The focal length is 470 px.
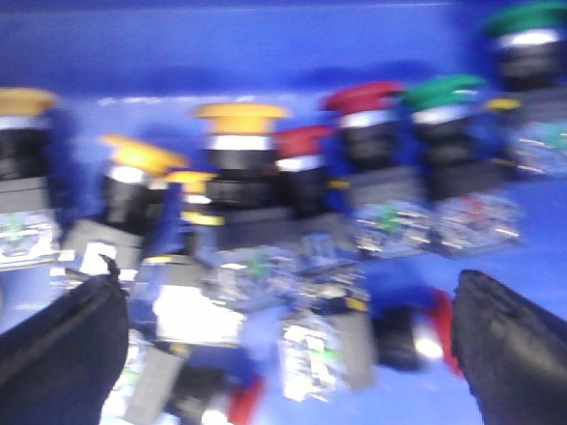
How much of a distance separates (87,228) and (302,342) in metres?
0.10

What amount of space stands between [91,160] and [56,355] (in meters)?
0.17

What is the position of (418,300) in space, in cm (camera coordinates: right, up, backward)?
(6.5, -4.3, -23.3)

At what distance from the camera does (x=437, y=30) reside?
0.24 m

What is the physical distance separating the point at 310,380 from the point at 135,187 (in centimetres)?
11.1

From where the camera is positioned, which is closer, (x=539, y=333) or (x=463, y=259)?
(x=539, y=333)

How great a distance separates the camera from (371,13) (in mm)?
238

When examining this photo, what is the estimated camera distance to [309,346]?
0.683 ft

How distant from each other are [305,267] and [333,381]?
0.165ft

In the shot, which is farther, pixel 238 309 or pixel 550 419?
pixel 238 309

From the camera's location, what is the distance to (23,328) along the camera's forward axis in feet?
0.27

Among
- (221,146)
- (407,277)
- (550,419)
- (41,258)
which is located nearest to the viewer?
(550,419)

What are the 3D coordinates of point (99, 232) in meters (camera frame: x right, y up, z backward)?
(-0.077, -0.008, -0.200)

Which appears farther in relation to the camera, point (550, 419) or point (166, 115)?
point (166, 115)

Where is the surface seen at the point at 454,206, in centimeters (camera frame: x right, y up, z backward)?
(7.5, 0.3, -20.9)

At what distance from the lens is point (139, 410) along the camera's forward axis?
0.20m

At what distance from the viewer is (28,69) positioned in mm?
234

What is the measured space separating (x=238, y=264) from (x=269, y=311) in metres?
0.06

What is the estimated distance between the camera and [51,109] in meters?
0.23

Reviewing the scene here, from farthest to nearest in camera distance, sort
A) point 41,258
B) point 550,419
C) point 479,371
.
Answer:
point 41,258 > point 479,371 > point 550,419

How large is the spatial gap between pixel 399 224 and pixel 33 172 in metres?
0.16

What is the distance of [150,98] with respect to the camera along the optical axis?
0.24 meters

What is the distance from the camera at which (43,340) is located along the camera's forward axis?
0.08 metres
